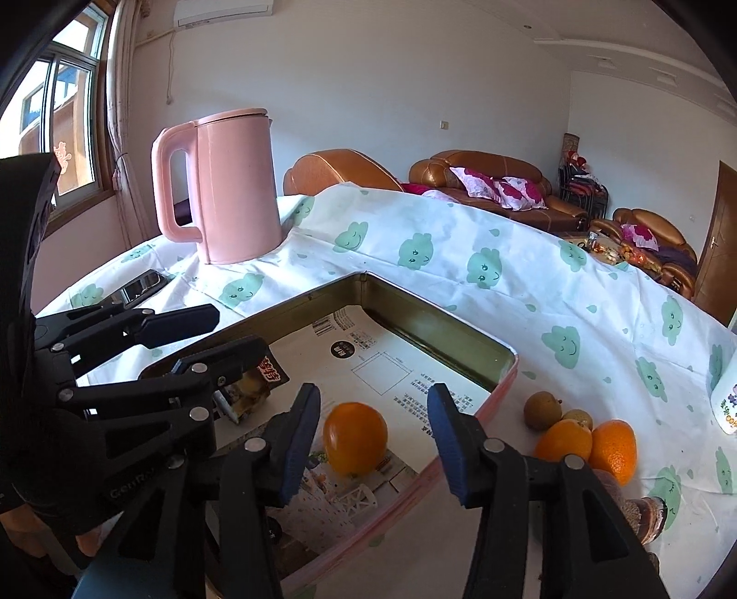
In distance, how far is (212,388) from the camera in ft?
0.325

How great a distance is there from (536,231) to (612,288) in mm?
127

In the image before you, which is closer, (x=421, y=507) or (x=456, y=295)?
(x=421, y=507)

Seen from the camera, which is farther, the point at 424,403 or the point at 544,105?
the point at 544,105

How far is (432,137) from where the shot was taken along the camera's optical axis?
2379mm

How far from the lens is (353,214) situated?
0.402m

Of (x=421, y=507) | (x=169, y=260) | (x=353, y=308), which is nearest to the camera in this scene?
(x=421, y=507)

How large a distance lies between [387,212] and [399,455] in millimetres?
334

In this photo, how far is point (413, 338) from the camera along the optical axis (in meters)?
0.235

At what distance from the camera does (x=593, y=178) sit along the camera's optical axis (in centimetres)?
266.9

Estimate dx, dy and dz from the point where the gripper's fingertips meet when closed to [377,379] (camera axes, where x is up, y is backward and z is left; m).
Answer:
(-0.008, -0.073, -0.003)

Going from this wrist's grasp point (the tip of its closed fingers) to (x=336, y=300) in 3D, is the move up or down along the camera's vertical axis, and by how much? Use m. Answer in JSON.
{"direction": "up", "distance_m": 0.051}

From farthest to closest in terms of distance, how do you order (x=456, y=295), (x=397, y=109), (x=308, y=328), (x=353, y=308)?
(x=397, y=109)
(x=456, y=295)
(x=353, y=308)
(x=308, y=328)

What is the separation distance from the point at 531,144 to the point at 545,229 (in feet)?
5.291

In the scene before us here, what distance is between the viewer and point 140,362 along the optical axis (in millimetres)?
193

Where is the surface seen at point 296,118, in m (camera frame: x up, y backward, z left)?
(1.625, -1.829, 0.614)

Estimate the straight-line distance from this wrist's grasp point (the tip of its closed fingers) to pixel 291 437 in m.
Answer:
0.056

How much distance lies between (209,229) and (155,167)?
0.125 m

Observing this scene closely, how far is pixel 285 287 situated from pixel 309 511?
230 mm

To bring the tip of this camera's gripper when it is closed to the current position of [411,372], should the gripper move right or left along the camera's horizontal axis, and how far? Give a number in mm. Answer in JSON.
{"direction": "right", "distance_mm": 29}

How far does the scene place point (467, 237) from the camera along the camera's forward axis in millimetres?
344

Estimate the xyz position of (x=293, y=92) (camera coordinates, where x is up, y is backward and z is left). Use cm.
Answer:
(181.6, -168.0, 63.4)

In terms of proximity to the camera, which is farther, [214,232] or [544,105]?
[544,105]

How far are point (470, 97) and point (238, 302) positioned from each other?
3.289 metres

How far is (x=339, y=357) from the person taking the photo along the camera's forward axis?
8.63 inches

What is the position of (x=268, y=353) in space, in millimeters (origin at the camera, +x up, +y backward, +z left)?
(-28, -208, 80)

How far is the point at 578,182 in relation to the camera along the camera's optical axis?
2783mm
